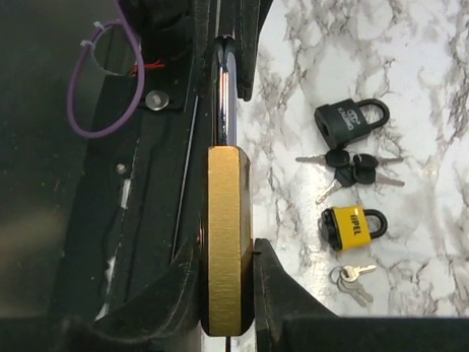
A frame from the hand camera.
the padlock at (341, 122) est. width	5.3 cm
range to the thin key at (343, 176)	47.0 cm
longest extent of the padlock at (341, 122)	9.0 cm
